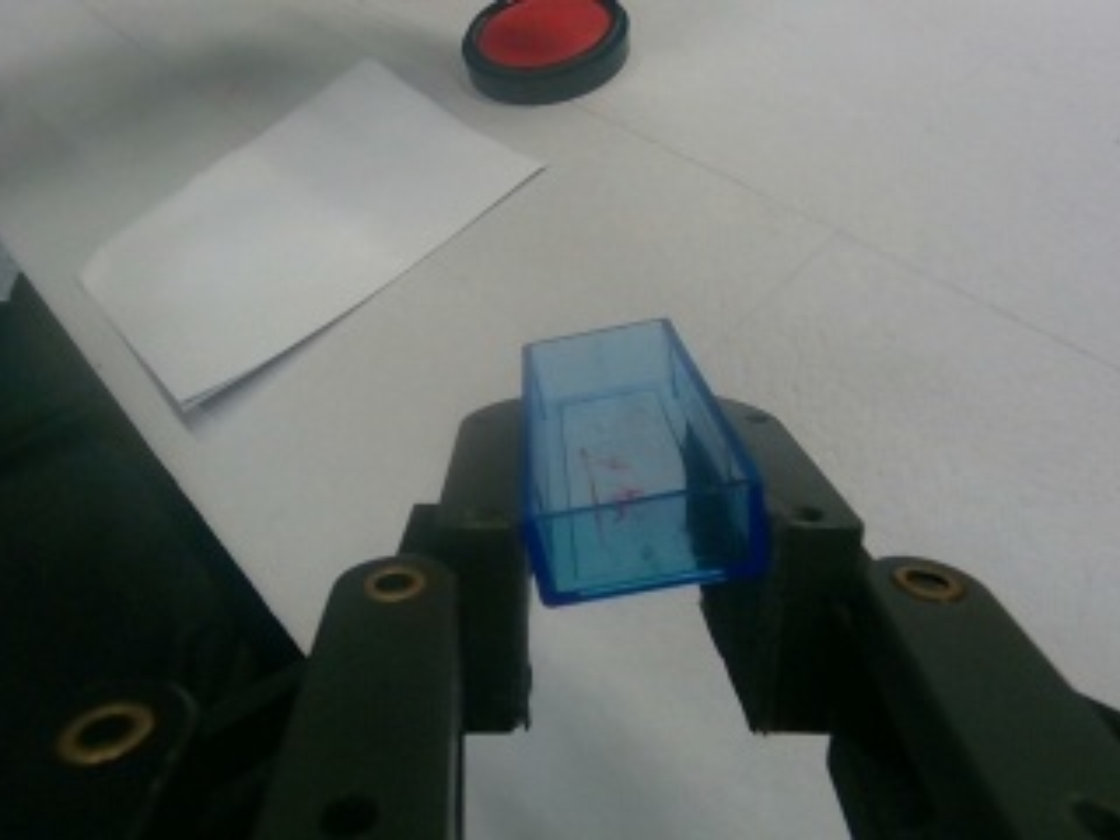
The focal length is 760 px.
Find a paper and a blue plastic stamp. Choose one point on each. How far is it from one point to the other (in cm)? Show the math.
Paper: at (330, 201), depth: about 28.7 cm
Blue plastic stamp: at (645, 519), depth: about 7.7 cm
Difference in the image plane: about 13.0 cm
Depth difference = 28.7 - 7.7 = 21.0 cm
Total distance = sqrt(difference in the image plane^2 + depth difference^2) = sqrt(13.0^2 + 21.0^2) = 24.7 cm
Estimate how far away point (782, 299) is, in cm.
23.0
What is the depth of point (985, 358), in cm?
20.9
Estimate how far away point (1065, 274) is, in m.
0.22
